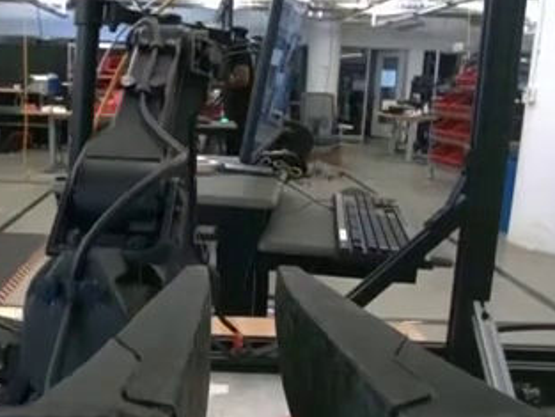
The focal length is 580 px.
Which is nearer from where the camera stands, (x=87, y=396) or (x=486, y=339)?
(x=87, y=396)

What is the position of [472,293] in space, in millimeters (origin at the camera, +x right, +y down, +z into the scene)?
(278, 123, 889)

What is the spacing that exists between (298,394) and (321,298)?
15 mm

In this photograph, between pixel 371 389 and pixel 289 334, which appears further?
pixel 289 334

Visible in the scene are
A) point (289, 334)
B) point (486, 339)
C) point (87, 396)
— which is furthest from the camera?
point (486, 339)

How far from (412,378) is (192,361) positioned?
0.026 m

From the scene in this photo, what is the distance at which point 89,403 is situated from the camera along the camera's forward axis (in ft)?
0.194

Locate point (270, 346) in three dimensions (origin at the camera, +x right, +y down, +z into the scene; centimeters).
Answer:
(-1.7, 25.0, 106.0)

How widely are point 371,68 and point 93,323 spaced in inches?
236.24

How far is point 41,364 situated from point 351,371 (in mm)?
338

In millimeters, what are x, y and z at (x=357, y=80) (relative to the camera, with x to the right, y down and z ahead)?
(796, -1320, 6074)

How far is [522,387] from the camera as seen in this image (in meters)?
1.126

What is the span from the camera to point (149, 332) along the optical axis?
78 millimetres

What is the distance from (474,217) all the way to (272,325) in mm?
478

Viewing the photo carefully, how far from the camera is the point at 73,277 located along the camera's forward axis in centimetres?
36.2

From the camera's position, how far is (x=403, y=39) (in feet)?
19.982

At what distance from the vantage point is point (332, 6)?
5817mm

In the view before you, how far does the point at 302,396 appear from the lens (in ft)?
0.284

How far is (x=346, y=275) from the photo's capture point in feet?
4.943

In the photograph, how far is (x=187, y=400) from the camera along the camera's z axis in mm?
67

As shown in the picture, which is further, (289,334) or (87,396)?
(289,334)

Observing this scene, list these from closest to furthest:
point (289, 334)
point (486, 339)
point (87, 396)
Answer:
point (87, 396)
point (289, 334)
point (486, 339)
